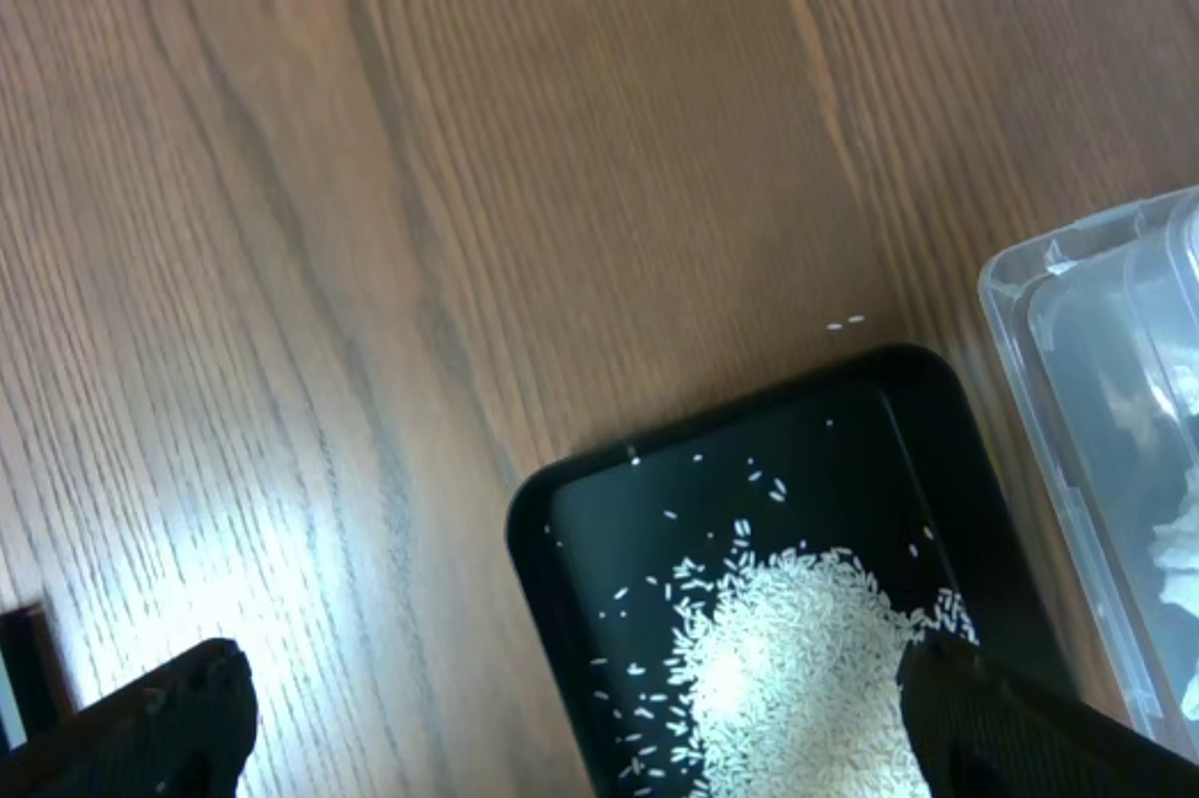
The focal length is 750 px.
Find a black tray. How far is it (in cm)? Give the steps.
Pixel: (570, 538)
Opposite edges: (565, 707), (1020, 545)
Size in the image = sqrt((1020 - 565)^2 + (707 - 545)^2) = 483 px
True size ≈ 19.2 cm
Depth = focal length * true size / size in the image = 750 * 19.2 / 483 = 29.8 cm
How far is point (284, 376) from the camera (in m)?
0.313
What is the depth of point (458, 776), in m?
0.305
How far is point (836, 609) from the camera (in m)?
0.316
